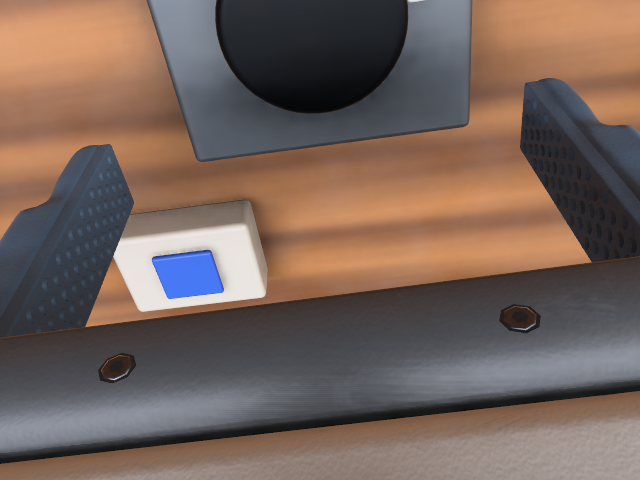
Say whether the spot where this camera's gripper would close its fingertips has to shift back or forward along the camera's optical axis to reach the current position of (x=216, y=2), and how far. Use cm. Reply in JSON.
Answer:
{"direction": "forward", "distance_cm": 3.3}

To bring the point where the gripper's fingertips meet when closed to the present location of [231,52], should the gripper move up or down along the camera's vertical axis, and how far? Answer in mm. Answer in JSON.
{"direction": "up", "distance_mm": 39}

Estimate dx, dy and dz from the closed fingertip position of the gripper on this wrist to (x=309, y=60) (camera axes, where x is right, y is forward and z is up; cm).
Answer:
(-0.3, 4.3, 3.7)

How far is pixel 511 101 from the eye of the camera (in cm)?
26.8

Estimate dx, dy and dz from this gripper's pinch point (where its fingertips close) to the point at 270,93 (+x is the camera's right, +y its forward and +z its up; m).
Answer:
(-0.017, 0.050, 0.027)

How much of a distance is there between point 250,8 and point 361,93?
0.160ft

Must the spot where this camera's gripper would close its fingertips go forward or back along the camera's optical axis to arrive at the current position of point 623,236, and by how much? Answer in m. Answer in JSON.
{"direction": "back", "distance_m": 0.054}

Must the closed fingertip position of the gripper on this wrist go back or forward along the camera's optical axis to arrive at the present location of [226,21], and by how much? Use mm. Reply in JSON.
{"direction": "forward", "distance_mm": 34}

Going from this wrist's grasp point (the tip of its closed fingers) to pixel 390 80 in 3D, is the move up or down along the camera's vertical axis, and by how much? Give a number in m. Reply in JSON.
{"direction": "up", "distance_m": 0.038}

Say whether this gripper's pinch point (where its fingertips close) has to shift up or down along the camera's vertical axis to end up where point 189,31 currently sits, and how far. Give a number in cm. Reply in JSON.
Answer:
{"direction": "up", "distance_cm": 5.3}

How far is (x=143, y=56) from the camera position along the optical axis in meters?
0.250

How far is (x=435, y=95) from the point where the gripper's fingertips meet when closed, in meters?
0.098

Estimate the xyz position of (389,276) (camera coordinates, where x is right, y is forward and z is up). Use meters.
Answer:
(0.040, 0.334, -0.021)

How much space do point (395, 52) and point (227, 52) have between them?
0.058 m

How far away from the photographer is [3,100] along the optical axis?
261 millimetres

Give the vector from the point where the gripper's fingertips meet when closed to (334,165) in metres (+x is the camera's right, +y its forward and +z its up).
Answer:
(0.008, 0.125, 0.010)

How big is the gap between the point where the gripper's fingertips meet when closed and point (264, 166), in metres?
0.127

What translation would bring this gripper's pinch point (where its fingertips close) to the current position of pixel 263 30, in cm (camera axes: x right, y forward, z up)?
(-1.9, 3.6, 4.5)

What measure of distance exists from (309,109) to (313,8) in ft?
0.119

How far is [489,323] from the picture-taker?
71mm
